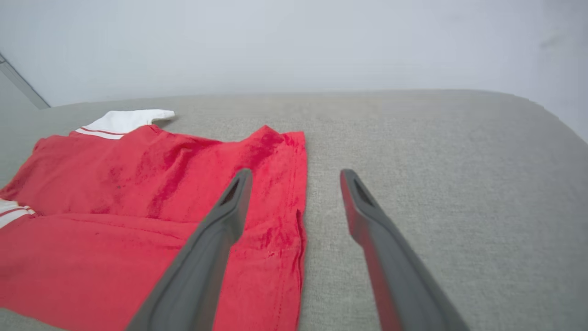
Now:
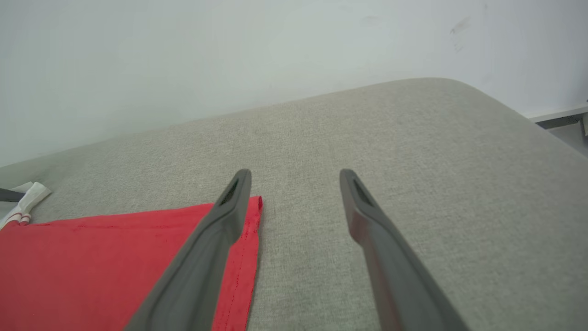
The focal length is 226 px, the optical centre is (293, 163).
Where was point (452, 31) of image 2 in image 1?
[541, 46]
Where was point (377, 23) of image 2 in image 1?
[462, 23]
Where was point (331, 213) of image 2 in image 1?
[390, 215]
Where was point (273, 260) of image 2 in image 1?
[331, 245]
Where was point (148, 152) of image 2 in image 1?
[216, 118]
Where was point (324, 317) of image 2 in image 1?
[374, 306]
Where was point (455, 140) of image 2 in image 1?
[527, 170]
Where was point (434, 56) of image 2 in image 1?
[514, 68]
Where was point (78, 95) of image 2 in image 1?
[151, 48]
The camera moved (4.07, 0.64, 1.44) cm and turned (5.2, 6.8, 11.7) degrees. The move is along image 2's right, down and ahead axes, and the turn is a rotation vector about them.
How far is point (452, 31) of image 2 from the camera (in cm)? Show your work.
Same point in image 1: (541, 46)
Lens distortion: too large to triangulate
Depth ≈ 48.1 cm
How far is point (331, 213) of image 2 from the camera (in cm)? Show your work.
Same point in image 1: (390, 215)
Lens distortion: small
Corrected for the turn = (390, 215) rotated by (-5.2, -6.8, -11.7) degrees = (372, 216)
Shift in x = 372 - 331 = 41 px
Pixels from centre = 372 - 293 = 79 px
Depth = (focal length · move right - pixels from centre · move ahead) / shift = (226 · 4.07 - 79 · 1.44) / 41 = (919.82 - 113.76) / 41 = 806.06 / 41 = 19.7 cm
